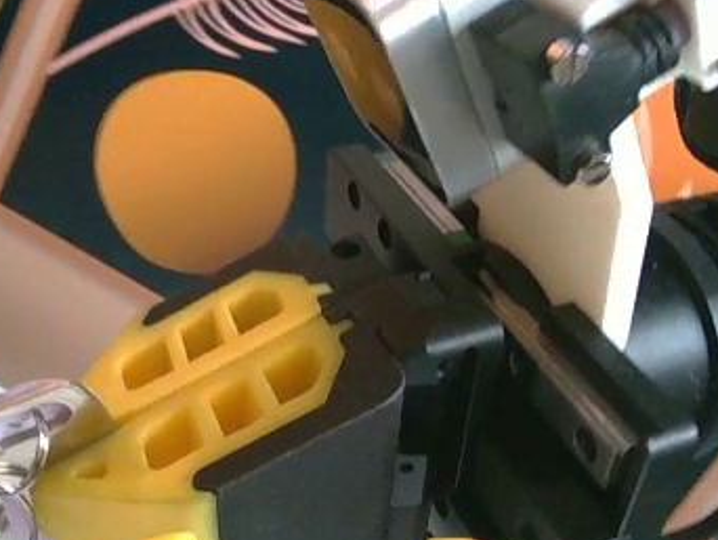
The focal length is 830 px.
the camera and point (x=276, y=169) more than 2000 mm apart?
a: No b: Yes
=> a
How far away from the viewer does point (x=26, y=80) sit?
a: 326 mm b: 1515 mm c: 702 mm d: 3268 mm
=> c
distance camera point (x=540, y=322)
a: 155 mm b: 249 mm
=> a
How much distance lies between point (x=515, y=82) and point (x=276, y=169), point to point?
a: 2083 mm b: 1371 mm c: 594 mm d: 903 mm
=> c
What is the depth value of point (x=187, y=318)?
a: 335 mm b: 164 mm c: 684 mm d: 1398 mm
=> b
